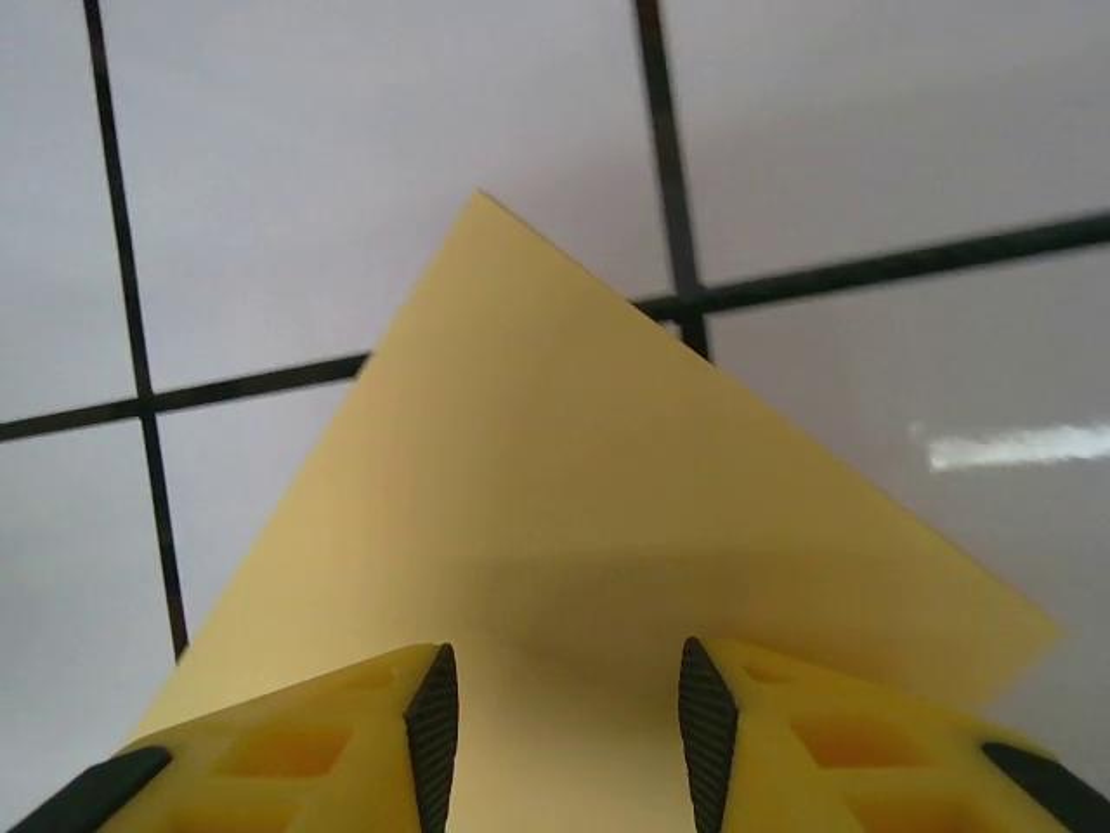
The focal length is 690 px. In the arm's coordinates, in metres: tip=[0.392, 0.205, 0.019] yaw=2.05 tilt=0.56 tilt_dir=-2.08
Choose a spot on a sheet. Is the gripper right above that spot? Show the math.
Sheet: pixel (573, 471)
Spot straight below the gripper: (586, 658)
Gap right in the picture ≈ -0.001 m
Gap up in the picture ≈ 0.028 m
Picture right, in the arm's axes = (cos(yaw), sin(yaw)) = (cos(2.05), sin(2.05)) = (-0.461, 0.887)
Picture up, in the arm's axes = (-sin(yaw), cos(yaw)) = (-0.887, -0.461)
Move = gap right × picture right + gap up × picture up = -0.001 × (-0.461, 0.887) + 0.028 × (-0.887, -0.461) = (-0.024, -0.014) m
Target = tip + move = (0.392, 0.205) + (-0.024, -0.014) = (0.368, 0.191) m
Distance to move = √((-0.024)² + (-0.014)²) = 0.028 m
Lined up (within 0.02 m)? 0.028 ≥ 0.02, so no
